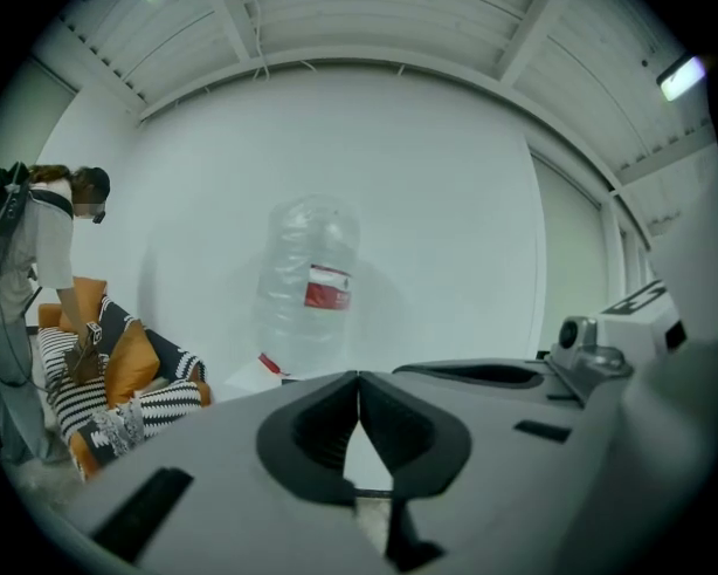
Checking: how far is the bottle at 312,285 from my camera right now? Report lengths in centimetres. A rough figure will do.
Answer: About 40 cm from the camera.
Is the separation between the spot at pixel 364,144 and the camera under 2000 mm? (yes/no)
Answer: yes
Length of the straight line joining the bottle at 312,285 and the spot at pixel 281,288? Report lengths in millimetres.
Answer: About 76 mm apart.
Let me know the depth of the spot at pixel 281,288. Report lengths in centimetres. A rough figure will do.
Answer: Roughly 39 cm.
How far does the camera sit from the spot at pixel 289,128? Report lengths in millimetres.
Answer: Its depth is about 735 mm.
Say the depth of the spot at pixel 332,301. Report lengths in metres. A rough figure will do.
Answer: Roughly 0.43 m from the viewpoint.
